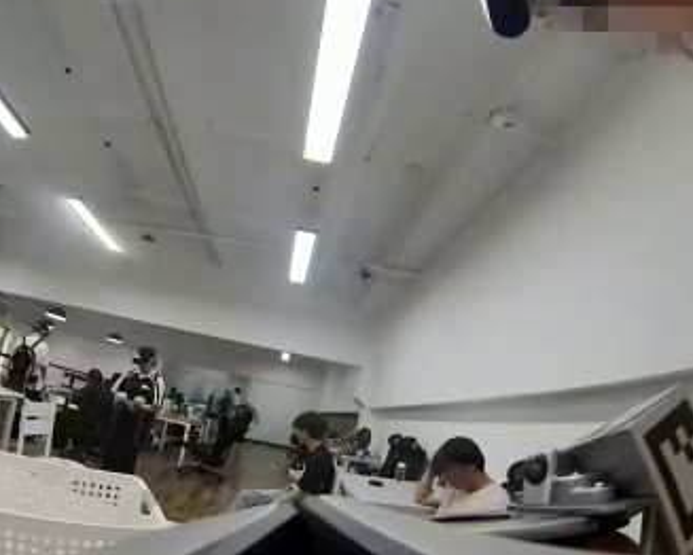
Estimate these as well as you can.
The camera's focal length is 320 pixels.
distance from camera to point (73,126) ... 2.55 metres.
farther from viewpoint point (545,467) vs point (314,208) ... Point (314,208).
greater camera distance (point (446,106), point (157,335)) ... Point (157,335).
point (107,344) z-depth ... 4.36 metres.
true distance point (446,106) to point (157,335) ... 5.06 metres.
